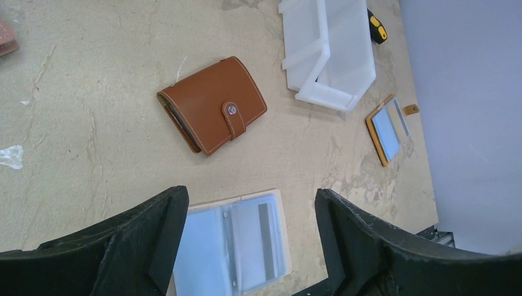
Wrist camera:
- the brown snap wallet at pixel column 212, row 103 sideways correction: left: 4.6cm
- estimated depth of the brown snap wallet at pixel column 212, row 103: 27.6cm
